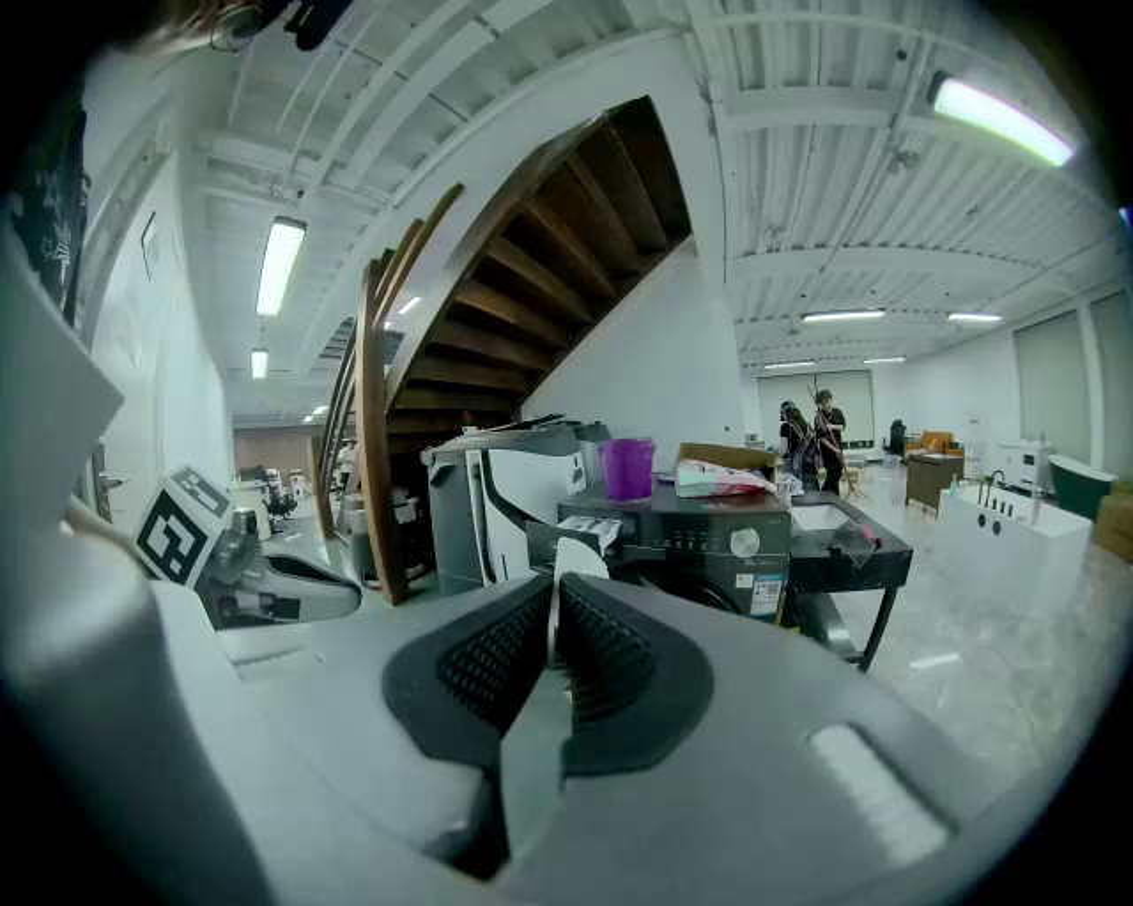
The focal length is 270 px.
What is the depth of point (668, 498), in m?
0.709
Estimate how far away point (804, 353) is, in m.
3.457
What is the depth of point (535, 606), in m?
0.092
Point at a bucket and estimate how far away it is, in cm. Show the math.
Pixel: (627, 460)
Edges: (604, 469), (650, 469)
Size in the image = 650 - 604 = 46 px
Real size ≈ 13.4 cm
Distance from the camera = focal length · real size / size in the image = 270 · 13.4 / 46 = 78.7 cm
